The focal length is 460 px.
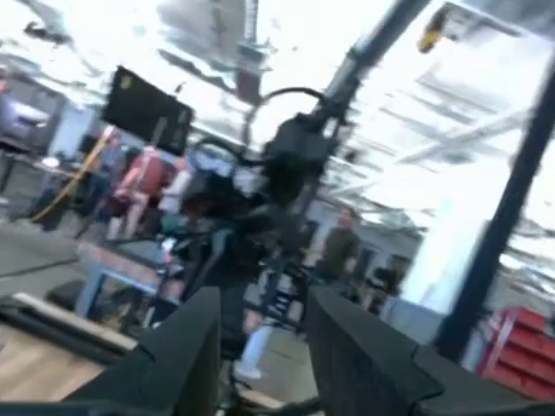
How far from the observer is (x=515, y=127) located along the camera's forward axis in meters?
4.551

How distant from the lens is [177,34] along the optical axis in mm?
5030

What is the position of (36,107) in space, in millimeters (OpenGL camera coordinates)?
(-2800, 1172, -5126)

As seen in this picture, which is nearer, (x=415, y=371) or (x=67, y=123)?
(x=415, y=371)

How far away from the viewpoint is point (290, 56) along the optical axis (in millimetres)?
4627

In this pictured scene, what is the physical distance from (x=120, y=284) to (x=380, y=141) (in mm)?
3773

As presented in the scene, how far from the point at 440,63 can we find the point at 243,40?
6.208 ft

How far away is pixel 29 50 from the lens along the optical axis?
5068mm

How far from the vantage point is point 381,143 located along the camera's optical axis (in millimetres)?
5164

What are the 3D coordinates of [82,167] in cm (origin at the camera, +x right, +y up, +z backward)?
(-227.6, 47.5, -517.8)

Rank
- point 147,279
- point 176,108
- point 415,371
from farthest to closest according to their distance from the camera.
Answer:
1. point 176,108
2. point 147,279
3. point 415,371

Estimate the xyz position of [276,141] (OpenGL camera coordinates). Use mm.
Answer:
(-3, 70, -500)

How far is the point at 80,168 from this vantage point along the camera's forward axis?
518.0 cm

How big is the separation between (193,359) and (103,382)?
0.045 ft

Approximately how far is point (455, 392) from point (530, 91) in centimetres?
460.1

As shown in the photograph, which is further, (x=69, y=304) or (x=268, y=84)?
(x=268, y=84)

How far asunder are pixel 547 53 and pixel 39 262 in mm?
4608

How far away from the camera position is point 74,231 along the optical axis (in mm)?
5127

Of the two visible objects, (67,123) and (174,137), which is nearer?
(174,137)

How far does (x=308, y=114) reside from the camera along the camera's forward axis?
0.526 metres

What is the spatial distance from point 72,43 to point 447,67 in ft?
13.157

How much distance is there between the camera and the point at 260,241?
47.5 centimetres

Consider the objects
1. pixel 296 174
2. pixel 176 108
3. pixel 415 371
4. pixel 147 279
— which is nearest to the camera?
pixel 415 371
